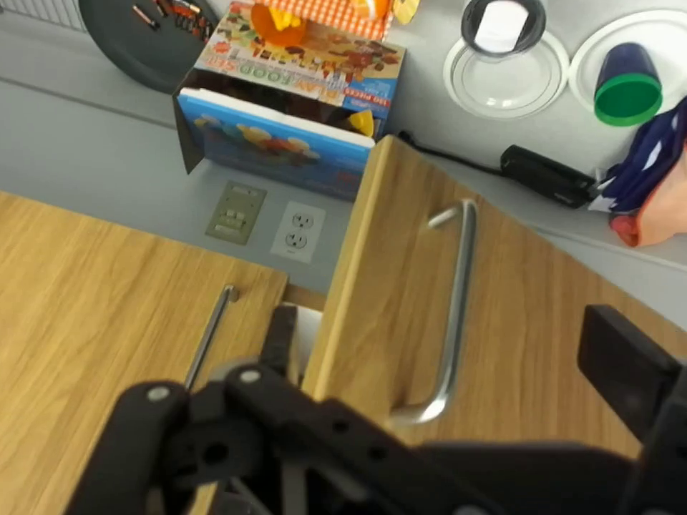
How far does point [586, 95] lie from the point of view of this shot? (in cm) 78.3
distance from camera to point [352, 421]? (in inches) 3.7
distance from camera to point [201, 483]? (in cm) 11.5
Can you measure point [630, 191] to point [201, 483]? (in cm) 93.1
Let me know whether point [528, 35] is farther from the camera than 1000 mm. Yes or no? no
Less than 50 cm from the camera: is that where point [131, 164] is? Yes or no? no
